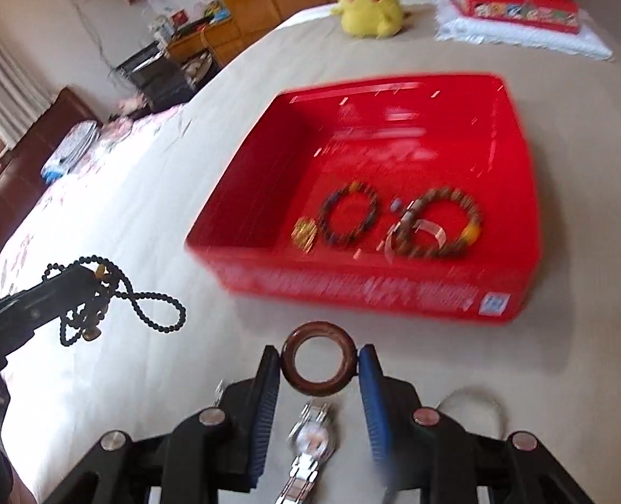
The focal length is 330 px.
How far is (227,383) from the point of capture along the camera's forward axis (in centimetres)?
23.9

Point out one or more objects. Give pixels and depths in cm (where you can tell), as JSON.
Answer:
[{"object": "red tin box", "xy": [373, 294], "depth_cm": 21.1}, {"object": "brown wooden ring", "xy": [319, 367]}, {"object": "silver watch", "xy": [305, 461], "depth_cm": 18.1}]

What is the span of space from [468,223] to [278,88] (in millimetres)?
429

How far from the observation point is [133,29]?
224.5 cm

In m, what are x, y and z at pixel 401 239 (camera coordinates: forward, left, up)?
(0.252, -0.071, 0.010)

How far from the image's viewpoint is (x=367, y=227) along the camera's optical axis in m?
0.280

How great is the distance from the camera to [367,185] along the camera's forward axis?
1.013 feet

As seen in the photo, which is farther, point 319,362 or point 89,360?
point 89,360

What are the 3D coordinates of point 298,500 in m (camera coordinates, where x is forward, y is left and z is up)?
(0.161, 0.009, -0.151)

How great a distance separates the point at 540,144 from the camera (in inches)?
10.62

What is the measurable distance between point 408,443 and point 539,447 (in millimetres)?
37

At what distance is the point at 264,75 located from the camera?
0.593 meters

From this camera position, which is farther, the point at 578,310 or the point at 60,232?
the point at 60,232

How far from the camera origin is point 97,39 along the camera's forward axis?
6.552 ft

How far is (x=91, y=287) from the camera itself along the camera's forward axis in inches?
5.70

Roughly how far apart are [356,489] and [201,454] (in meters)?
0.151

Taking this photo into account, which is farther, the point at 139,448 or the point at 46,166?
the point at 46,166

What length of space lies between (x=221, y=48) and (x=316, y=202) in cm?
250.0
